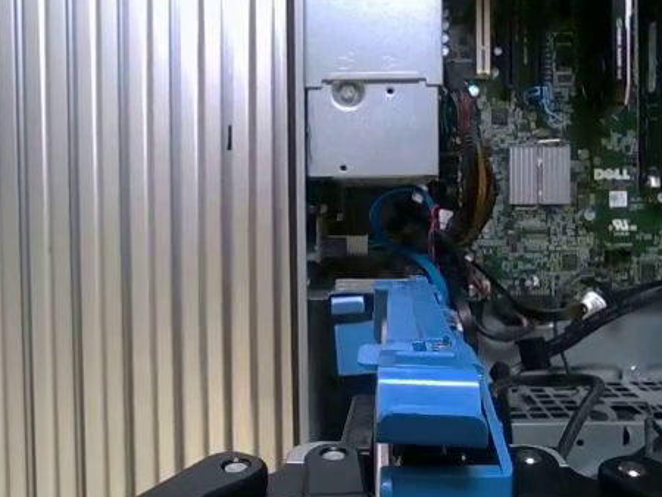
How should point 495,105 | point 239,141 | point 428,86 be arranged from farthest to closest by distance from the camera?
point 239,141 > point 495,105 > point 428,86

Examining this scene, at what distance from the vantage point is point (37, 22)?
1.487 ft

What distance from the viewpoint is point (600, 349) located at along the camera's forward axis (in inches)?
16.78

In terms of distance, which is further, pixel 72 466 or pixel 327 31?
pixel 72 466

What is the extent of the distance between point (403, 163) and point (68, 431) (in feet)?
1.176

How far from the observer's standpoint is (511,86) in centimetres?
40.4

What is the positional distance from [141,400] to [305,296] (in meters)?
0.247

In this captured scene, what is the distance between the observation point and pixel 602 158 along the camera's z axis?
406mm

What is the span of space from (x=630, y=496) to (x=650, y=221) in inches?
14.18

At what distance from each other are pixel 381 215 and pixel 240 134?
0.150m

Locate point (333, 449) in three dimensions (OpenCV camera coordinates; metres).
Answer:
(0.001, 0.040, 0.116)

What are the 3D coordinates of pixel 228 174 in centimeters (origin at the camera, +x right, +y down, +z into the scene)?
(-7.8, -5.8, 45.5)

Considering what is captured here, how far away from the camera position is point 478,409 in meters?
0.105

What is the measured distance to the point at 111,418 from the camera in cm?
46.6

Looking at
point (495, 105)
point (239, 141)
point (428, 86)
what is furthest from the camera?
point (239, 141)

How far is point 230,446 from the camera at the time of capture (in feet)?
1.517

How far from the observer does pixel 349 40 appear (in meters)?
0.273

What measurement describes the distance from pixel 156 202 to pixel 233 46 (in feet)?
0.436

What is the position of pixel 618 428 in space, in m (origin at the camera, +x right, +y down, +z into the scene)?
(0.173, 0.108, 0.339)

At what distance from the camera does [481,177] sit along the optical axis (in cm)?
34.1

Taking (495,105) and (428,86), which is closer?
(428,86)

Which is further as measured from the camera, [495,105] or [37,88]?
[37,88]

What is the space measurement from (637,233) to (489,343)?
0.443ft
